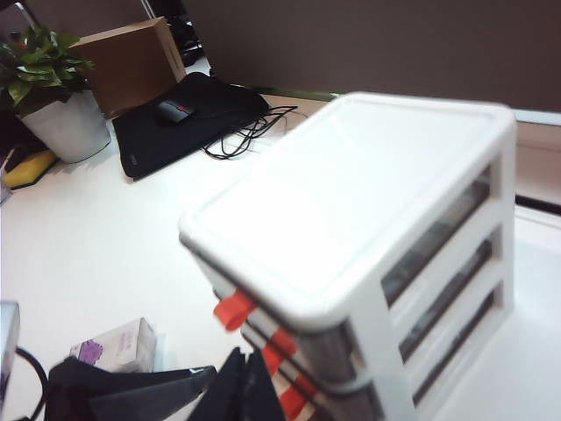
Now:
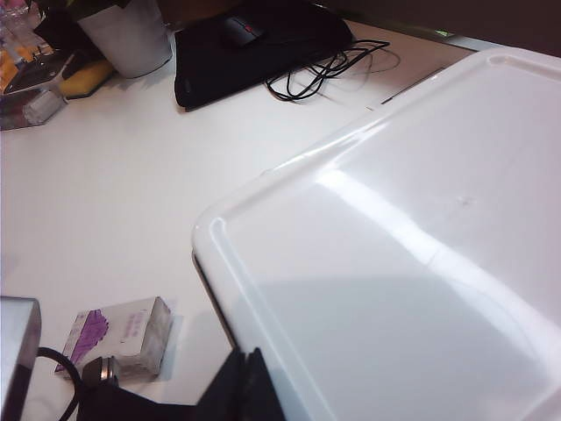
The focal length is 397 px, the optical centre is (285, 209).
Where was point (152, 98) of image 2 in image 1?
[99, 176]
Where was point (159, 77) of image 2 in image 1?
[103, 158]
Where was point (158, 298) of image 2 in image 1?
[142, 319]
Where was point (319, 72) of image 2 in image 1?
[246, 134]
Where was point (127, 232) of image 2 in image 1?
[98, 284]
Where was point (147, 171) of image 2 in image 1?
[107, 233]
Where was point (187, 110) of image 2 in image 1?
[135, 179]
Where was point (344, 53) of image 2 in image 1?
[264, 118]
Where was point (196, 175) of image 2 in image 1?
[155, 228]
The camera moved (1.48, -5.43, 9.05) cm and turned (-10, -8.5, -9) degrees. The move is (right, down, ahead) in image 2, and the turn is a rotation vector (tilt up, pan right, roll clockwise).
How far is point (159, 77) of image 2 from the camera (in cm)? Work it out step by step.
Same point in image 1: (103, 158)
Lens distortion: small
Corrected for the turn = (103, 158) rotated by (10, 8.5, 9) degrees = (179, 67)
Disparity in x = 179 - 159 = 20 px
Pixels from centre = 179 - 285 = -106 px
Depth = (focal length * move right - pixels from centre * move ahead) / disparity = (397 * 1.48 - (-106) * 9.05) / 20 = (587.56 - (-959.3)) / 20 = 1546.86 / 20 = 77.3 cm
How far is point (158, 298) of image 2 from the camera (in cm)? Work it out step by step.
Same point in image 1: (142, 319)
Lens distortion: small
Corrected for the turn = (142, 319) rotated by (10, 8.5, 9) degrees = (199, 227)
Disparity in y = 227 - 298 = -71 px
Pixels from centre = 227 - 209 = 18 px
Depth = (focal length * move down - pixels from centre * move ahead) / disparity = (397 * (-5.43) - 18 * 9.05) / (-71) = (-2155.71 - 162.9) / (-71) = -2318.61 / (-71) = 32.7 cm
